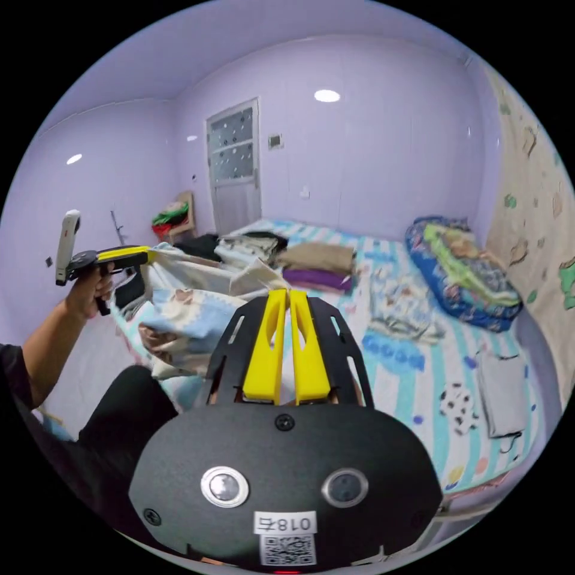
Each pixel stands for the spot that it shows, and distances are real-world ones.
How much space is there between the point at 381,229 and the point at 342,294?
1046 millimetres

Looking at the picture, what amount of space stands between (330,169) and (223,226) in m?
1.648

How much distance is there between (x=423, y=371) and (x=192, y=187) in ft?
10.233

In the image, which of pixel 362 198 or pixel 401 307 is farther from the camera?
pixel 362 198

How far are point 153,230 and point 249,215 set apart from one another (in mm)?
1626

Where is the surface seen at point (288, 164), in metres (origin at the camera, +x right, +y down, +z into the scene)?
(-0.001, -1.260, 1.378)

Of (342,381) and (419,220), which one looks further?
(419,220)

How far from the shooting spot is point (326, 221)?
5.102ft

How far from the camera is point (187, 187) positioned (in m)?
2.067

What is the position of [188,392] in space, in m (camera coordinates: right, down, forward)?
(-0.285, 0.281, 0.377)

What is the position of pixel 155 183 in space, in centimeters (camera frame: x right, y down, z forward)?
(-202.6, -165.2, 174.1)

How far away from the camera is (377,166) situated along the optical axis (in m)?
1.059

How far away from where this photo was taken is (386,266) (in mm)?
960

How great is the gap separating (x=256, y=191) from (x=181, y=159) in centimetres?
159.3

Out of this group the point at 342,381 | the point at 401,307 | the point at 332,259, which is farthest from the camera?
the point at 332,259

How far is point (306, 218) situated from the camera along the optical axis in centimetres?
162.8

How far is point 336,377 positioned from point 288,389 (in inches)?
15.57

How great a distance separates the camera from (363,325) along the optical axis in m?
0.588

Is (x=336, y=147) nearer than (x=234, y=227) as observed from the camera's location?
Yes

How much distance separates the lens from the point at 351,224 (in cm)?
145.4

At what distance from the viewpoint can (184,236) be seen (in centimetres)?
220.1

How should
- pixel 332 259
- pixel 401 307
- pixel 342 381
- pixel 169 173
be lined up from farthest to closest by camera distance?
pixel 169 173 > pixel 332 259 > pixel 401 307 > pixel 342 381

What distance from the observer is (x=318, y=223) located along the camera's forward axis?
160.0 cm
